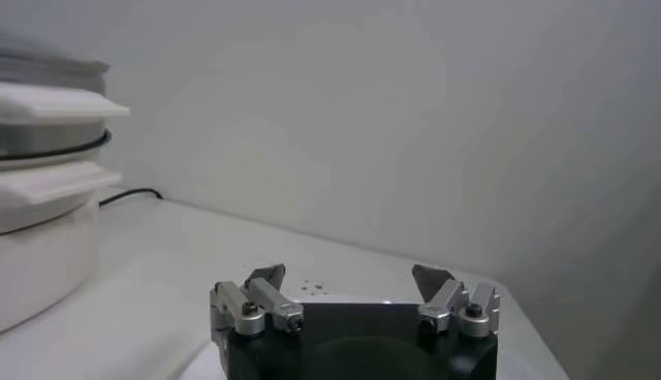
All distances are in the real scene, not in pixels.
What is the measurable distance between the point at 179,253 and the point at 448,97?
433 millimetres

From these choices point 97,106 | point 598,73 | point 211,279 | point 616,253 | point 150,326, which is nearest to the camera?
point 97,106

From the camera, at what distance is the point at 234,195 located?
593mm

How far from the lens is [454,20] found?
1.547 ft

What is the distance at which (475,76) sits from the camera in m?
0.484

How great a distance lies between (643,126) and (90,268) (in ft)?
2.302

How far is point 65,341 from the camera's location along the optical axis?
280 mm

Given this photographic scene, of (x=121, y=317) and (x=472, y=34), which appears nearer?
(x=121, y=317)

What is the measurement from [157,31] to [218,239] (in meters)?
0.351

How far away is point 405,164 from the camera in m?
0.532

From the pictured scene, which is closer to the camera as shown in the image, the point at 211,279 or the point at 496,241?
the point at 211,279

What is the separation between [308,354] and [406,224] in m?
0.446

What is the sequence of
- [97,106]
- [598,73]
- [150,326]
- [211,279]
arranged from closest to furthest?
[97,106], [150,326], [211,279], [598,73]

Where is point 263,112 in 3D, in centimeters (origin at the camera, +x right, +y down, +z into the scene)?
(-11.3, -13.1, 54.9)

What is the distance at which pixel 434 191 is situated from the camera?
1.754 ft

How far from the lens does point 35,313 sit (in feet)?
0.959

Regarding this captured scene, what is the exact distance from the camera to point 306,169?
56.0cm

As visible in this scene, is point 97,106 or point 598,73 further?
point 598,73

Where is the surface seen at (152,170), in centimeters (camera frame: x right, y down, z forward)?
(-32.4, -4.1, 60.7)

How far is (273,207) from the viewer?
23.10 inches

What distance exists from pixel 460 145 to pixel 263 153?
0.309m

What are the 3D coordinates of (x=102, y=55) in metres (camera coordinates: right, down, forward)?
(-0.392, -0.235, 0.575)

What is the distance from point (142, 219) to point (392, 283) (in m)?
0.388
